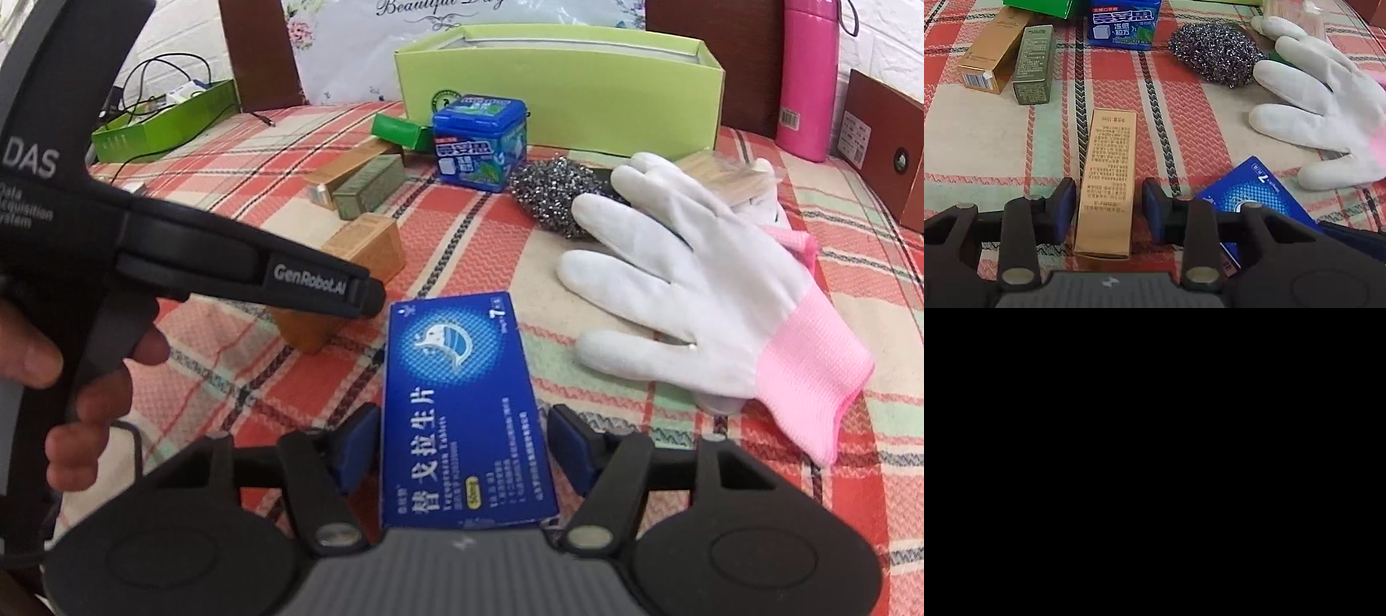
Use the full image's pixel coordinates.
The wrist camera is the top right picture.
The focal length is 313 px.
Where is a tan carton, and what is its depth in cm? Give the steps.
Pixel: (1108, 182)
Endpoints: (1082, 181), (1134, 185)
Size in pixels = √((1134 − 1082)² + (185 − 181)²) = 52 px
True size ≈ 2.3 cm
Depth = focal length × true size / size in pixels = 313 × 2.3 / 52 = 13.8 cm
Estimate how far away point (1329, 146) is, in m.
0.187
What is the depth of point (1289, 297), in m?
0.047
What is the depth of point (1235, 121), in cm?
21.2
